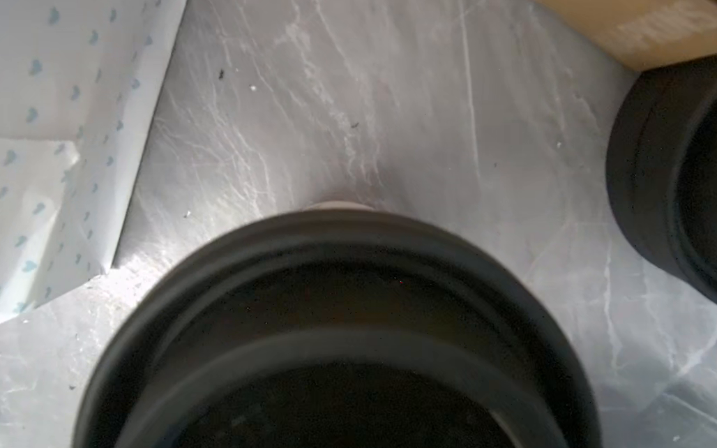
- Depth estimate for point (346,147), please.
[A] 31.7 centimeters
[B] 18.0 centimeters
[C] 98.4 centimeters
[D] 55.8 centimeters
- B
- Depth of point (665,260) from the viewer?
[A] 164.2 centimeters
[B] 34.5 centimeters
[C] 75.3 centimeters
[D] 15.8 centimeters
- D
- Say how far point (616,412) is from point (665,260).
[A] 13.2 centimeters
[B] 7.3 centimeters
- B
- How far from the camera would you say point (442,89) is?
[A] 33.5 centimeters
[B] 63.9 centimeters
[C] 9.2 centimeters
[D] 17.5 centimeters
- D
